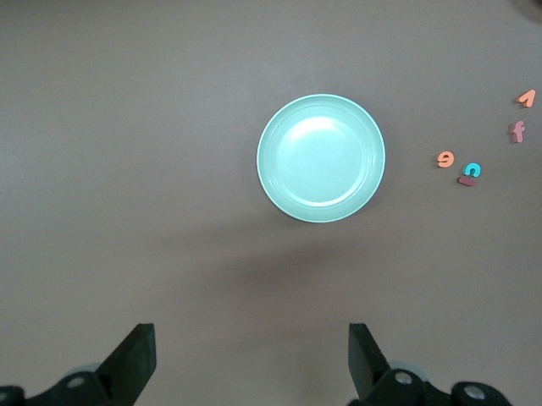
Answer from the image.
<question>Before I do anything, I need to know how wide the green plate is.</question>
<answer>7.8 in</answer>
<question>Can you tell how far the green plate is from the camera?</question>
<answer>20.7 in</answer>
